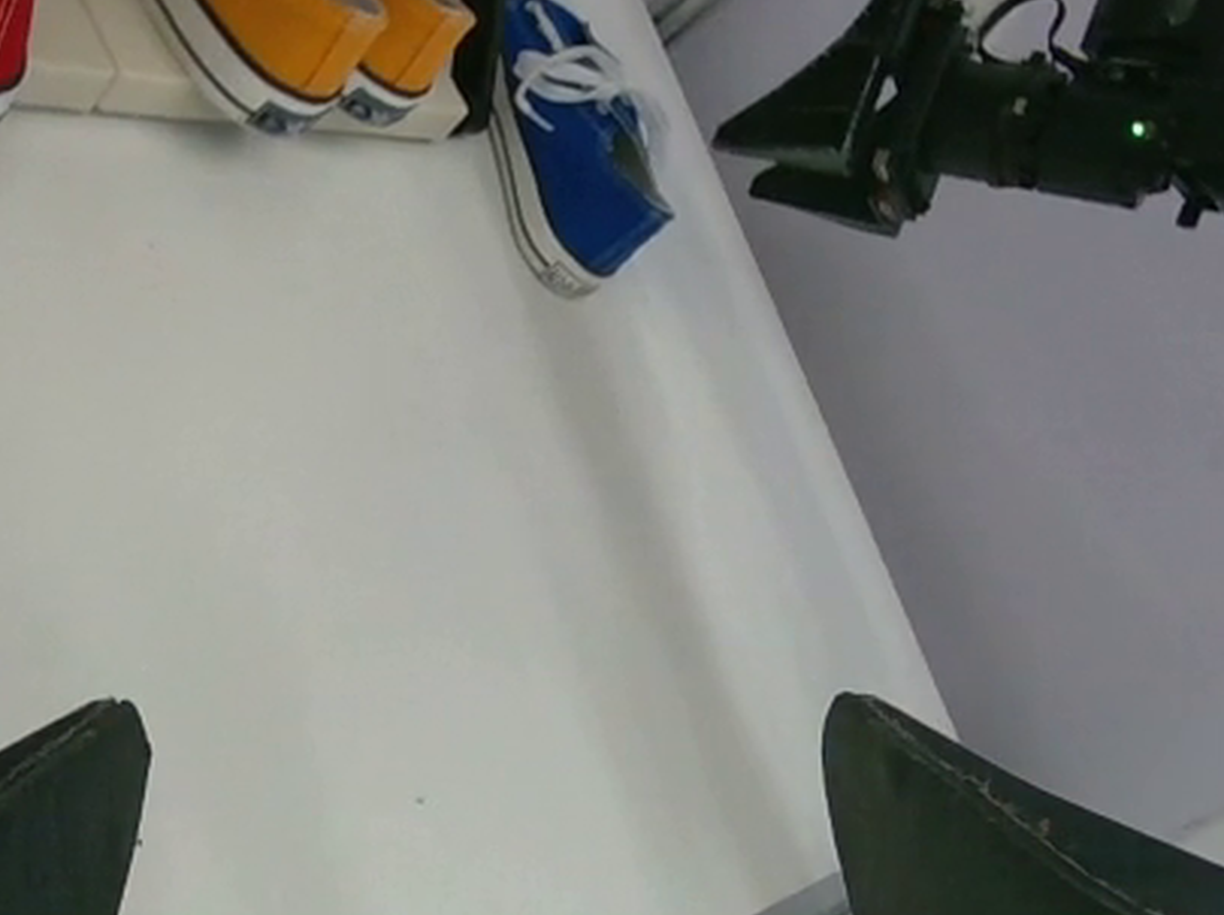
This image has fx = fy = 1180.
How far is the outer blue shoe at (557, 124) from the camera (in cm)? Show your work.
Actual span ≈ 8.8 cm
Edges: (492, 142), (638, 104)
Apparent span = √((638 − 492)² + (142 − 104)²) = 151 px
Distance from the camera = focal length × actual span ÷ apparent span = 1180 × 8.8 ÷ 151 = 68.8 cm
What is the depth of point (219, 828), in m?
0.392
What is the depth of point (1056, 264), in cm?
82.9
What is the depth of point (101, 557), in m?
0.401
